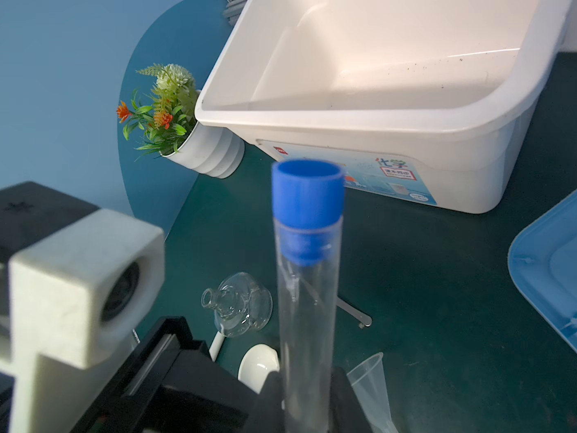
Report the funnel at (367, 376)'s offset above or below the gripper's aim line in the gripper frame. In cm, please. 16.1 down
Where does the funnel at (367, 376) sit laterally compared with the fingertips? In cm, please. 6.9 to the right
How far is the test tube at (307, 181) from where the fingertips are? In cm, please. 7.0
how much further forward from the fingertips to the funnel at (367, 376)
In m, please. 0.119
